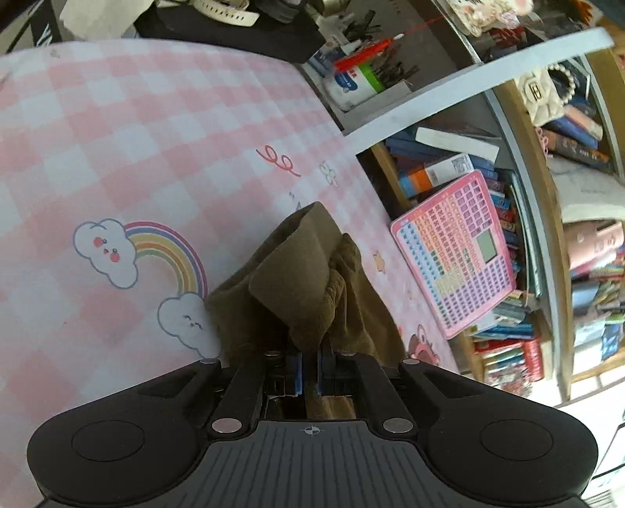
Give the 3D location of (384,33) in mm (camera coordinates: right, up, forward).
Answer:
(181, 598, 544)

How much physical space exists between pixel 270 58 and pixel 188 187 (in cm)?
32.2

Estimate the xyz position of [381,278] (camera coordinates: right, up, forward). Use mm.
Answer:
(91, -12, 385)

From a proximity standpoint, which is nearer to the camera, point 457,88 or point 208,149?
point 208,149

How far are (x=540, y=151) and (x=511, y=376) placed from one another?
0.60 meters

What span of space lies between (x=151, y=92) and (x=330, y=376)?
22.2 centimetres

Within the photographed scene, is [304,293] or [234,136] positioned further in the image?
[234,136]

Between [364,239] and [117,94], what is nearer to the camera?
[117,94]

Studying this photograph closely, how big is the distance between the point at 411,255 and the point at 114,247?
467mm

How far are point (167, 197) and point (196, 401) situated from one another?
13.2 centimetres

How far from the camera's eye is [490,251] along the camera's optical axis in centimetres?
51.3

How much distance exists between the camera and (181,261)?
0.508 feet

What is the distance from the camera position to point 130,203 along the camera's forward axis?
0.14 meters

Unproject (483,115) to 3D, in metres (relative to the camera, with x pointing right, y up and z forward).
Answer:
(0.429, 0.389, 0.572)

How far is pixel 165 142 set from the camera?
0.17 meters

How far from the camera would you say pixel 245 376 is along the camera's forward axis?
83 mm

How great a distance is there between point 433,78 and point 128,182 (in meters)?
0.68

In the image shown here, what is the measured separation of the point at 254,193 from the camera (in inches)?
9.02

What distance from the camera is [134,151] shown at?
0.473 ft

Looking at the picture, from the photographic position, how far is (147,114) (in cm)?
15.7

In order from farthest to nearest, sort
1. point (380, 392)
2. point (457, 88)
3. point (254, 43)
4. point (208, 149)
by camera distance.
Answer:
point (457, 88) > point (254, 43) > point (208, 149) > point (380, 392)

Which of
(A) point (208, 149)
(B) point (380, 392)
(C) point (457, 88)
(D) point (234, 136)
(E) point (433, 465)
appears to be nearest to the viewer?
(E) point (433, 465)

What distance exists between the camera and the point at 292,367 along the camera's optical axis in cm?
10.1
